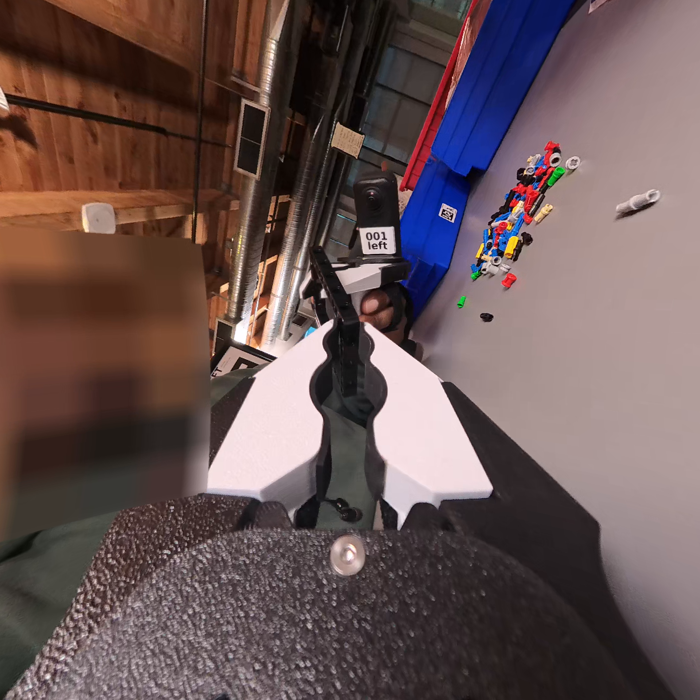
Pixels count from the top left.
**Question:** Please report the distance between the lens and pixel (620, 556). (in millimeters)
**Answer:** approximately 81 millimeters

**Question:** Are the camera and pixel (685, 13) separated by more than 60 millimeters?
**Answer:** yes

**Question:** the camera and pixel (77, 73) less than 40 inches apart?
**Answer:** no

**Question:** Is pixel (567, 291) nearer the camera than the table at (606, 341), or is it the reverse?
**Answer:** the table at (606, 341)

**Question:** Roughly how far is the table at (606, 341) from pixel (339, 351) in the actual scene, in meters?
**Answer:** approximately 0.108 meters

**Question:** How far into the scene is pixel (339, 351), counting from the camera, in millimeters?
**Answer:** approximately 136 millimeters

